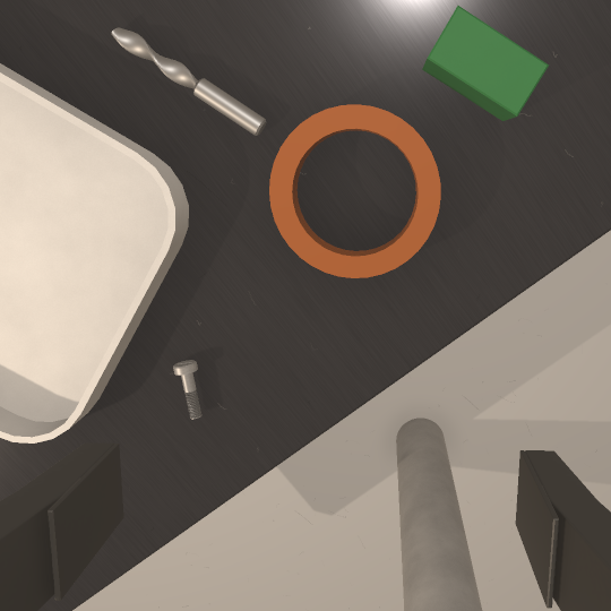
distance gripper fingertips→the bolt at pixel (189, 385)?
A: 1136 mm
B: 2059 mm
C: 626 mm
D: 346 mm
D
In tool terms, how much left/right and up/down until the tool tip points at the drill bit at pixel (189, 80)?
A: left by 106 mm / down by 107 mm
B: right by 106 mm / up by 107 mm
C: right by 106 mm / down by 107 mm
D: left by 106 mm / up by 107 mm
D
How far ahead, along the approach direction, is the block at pixel (484, 66) from the gripper fingers?
A: 600 mm
B: 274 mm
C: 2877 mm
D: 1314 mm
B
How far must the end effector travel sideways and vertically to aim directly at the block at pixel (484, 66)?
A: right by 66 mm / down by 110 mm
B: right by 66 mm / up by 110 mm
C: left by 66 mm / up by 110 mm
D: left by 66 mm / down by 110 mm
B
As viewed from the wrist camera, by how much is the roll of tape at pixel (297, 221) above or below the gripper's line?
A: up by 24 mm
B: down by 24 mm
A
need to line the fingers up with the roll of tape at pixel (297, 221), which way, left or right?
A: right
B: left
B
Tool tip moves 200 mm along its heading. Still short of the spot at pixel (274, 82) afterwards?
A: Yes
B: No
A
How far must the fingertips go to be at the spot at pixel (342, 394)?
A: 71 mm
B: 155 mm
C: 339 mm
C
